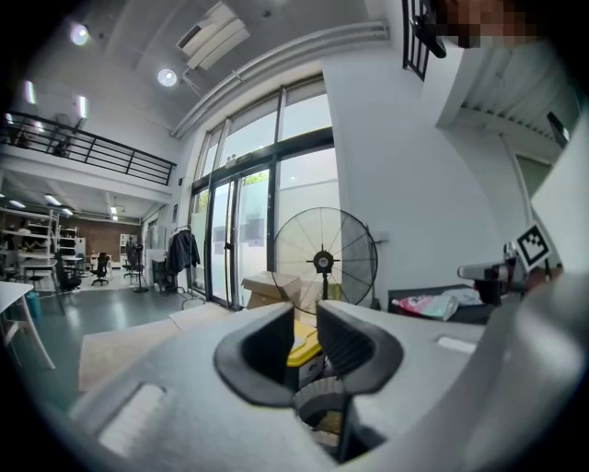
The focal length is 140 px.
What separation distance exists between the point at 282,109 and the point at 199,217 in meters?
2.83

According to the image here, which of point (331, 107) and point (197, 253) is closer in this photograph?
point (331, 107)

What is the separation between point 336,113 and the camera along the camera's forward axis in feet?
4.33

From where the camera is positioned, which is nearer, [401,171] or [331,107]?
[401,171]

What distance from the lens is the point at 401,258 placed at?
1014mm

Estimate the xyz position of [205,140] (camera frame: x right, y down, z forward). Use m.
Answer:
(-2.710, -2.654, 3.091)

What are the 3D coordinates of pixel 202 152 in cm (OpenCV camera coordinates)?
(-268.4, -222.3, 305.5)

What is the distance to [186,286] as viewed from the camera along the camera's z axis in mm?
2644

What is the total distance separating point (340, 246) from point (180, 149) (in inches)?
213.82

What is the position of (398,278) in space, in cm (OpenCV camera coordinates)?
(83.3, 39.1, 101.1)

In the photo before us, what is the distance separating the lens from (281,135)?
1.98 m

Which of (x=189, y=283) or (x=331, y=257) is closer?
(x=331, y=257)

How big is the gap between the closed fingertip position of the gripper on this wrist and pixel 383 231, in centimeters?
121.2

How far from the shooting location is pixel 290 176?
1904 millimetres

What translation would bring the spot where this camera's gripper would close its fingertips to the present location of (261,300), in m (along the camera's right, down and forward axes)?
(-0.397, 0.636, 1.189)

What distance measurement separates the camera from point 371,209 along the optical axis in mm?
1144

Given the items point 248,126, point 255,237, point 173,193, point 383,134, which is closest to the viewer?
point 383,134

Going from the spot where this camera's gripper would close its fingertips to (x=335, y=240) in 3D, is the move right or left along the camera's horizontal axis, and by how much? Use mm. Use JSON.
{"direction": "right", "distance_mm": 263}

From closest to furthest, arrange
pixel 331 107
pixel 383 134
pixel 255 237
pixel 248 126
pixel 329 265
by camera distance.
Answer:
pixel 329 265 < pixel 383 134 < pixel 331 107 < pixel 255 237 < pixel 248 126

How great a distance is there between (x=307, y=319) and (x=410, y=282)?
4.140 ft

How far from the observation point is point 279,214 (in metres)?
1.90

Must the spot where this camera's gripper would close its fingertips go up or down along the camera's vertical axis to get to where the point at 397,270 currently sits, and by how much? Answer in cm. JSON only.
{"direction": "down", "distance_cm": 26.6}

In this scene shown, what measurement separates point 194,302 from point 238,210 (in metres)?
1.94

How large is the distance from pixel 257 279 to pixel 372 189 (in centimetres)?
141.0

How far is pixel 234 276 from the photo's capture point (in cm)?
207.8

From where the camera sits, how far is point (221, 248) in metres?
2.32

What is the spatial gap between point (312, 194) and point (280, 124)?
143.8cm
